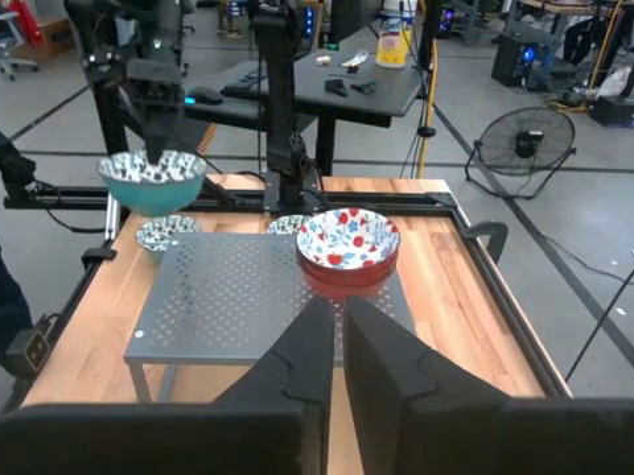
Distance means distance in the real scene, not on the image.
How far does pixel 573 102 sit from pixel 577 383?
11.747 ft

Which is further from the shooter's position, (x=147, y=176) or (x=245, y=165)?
(x=245, y=165)

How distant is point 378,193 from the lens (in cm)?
103.4

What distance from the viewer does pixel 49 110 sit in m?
3.577

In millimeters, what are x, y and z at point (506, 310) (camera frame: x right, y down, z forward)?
(325, 126, 750)

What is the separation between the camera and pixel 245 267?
571 mm

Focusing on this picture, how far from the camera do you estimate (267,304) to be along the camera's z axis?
516 millimetres

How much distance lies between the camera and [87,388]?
1.879 feet

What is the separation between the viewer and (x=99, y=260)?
793mm

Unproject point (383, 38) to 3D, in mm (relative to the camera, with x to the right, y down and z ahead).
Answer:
(223, -672, 1457)

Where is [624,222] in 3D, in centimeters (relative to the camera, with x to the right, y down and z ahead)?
(186.6, -9.2, 267.5)

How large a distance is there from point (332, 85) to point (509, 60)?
4.460m

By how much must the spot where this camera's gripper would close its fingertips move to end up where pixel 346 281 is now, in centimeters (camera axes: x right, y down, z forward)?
(2.6, 2.8, 35.1)

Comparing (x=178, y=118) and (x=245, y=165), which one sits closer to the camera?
(x=178, y=118)

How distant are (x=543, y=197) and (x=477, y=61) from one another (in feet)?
11.321

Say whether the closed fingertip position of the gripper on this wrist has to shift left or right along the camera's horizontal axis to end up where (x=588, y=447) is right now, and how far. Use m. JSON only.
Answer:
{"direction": "right", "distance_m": 0.018}

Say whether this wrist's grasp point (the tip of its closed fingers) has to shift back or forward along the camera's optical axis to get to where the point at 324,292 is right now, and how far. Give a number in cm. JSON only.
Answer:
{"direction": "forward", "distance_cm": 37.5}

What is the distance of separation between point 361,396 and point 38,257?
2.389 meters

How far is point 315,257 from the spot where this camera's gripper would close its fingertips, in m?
0.371

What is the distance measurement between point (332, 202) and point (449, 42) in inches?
244.19

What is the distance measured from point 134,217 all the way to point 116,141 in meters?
0.166

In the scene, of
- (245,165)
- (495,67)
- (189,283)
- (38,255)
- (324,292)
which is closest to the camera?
(324,292)

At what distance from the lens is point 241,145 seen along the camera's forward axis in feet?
10.455

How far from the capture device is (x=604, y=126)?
13.183 feet

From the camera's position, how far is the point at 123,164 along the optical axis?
0.504 m

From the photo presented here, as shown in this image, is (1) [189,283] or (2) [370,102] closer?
(1) [189,283]

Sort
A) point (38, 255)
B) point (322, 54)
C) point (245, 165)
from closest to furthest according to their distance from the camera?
point (322, 54) < point (38, 255) < point (245, 165)
